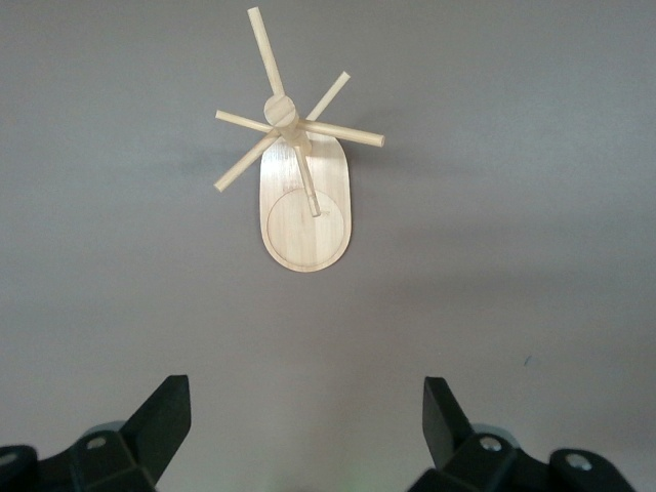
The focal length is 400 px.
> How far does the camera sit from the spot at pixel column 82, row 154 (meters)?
The z-distance from the camera to the spot at pixel column 82, row 154 is 0.601 m.
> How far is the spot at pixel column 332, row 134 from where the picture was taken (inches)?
In this image, the depth of the spot at pixel column 332, row 134 is roughly 13.2 in.
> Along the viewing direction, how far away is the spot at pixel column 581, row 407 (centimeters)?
In this image, the depth of the spot at pixel column 581, row 407 is roughly 66.9 cm.
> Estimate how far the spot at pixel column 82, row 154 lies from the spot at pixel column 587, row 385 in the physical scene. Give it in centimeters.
The spot at pixel column 587, row 385 and the spot at pixel column 82, row 154 sit about 89.7 cm from each other.
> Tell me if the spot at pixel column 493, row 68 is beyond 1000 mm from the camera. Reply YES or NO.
NO
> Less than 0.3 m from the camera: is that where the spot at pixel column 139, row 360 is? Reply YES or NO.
NO
